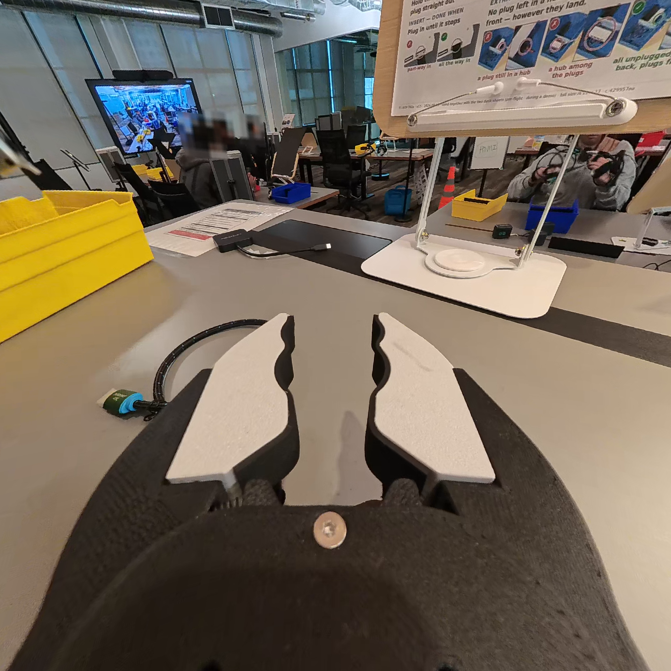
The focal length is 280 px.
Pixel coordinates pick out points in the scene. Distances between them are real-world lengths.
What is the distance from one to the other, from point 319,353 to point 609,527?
0.218 m

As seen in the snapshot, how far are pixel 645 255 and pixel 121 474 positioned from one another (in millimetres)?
1811

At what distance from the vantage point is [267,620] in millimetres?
40

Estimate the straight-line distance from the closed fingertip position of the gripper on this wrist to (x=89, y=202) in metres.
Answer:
0.537

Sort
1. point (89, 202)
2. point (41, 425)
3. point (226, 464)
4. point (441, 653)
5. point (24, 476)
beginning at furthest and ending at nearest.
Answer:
1. point (89, 202)
2. point (41, 425)
3. point (24, 476)
4. point (226, 464)
5. point (441, 653)

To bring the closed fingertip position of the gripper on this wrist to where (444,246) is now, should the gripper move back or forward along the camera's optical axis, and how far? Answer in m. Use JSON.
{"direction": "forward", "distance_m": 0.273}

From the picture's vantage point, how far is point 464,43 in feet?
0.982

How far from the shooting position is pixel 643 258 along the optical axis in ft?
3.877

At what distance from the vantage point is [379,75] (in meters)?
0.366

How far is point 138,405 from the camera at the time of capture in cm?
22.0

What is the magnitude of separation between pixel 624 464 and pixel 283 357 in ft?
0.724

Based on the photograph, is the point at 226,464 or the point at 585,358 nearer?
the point at 226,464

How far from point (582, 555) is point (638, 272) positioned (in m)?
0.443

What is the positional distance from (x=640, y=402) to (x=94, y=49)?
7647 mm

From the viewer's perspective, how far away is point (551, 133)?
283mm

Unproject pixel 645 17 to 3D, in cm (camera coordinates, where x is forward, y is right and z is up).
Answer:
(22.7, 25.0, 25.6)

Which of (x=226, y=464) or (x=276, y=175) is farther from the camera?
(x=276, y=175)

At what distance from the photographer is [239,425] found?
7.4 centimetres

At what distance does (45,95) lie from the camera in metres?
4.330

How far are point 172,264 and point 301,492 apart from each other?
43.7 centimetres

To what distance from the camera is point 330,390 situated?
0.774ft

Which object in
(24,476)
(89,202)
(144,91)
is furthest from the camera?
(144,91)

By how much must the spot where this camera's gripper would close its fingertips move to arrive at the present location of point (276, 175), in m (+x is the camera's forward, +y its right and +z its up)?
(2.638, -0.578, 1.569)

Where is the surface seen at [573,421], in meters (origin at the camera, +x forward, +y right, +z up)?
(0.197, 0.167, -0.060)

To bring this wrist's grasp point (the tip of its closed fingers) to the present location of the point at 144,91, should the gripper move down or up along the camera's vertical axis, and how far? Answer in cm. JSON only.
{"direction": "up", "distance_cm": 388.5}

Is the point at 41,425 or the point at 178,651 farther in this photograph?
the point at 41,425

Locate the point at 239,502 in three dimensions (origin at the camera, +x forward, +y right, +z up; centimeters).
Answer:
(6.6, -2.2, -3.9)
